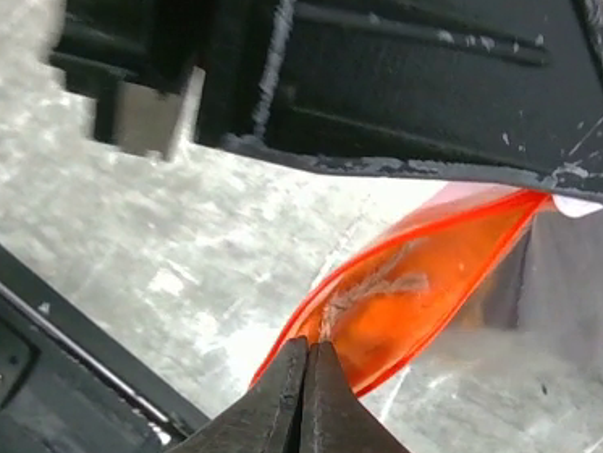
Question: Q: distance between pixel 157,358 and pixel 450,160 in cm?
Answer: 36.3 centimetres.

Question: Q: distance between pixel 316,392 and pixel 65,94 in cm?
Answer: 45.1 centimetres.

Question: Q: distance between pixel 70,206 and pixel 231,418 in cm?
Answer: 41.9 centimetres.

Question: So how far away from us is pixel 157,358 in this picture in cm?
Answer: 43.8 centimetres.

